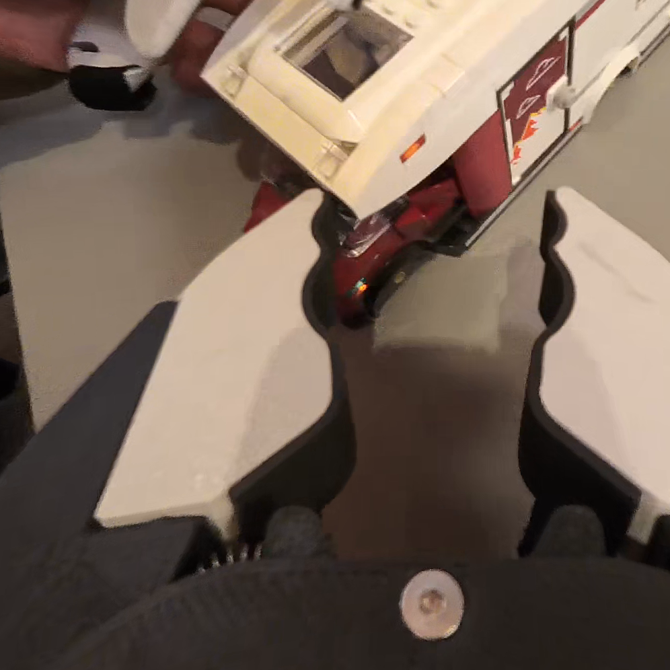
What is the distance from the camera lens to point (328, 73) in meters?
0.12

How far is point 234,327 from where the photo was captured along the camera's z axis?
0.09 meters

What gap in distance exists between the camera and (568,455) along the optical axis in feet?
0.22

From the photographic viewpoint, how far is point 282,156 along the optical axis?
16.5cm

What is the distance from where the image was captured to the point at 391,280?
16.6cm

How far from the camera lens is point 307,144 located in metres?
0.12

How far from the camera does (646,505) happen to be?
61mm

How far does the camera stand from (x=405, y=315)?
19.0cm

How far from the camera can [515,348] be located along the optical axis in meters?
0.17
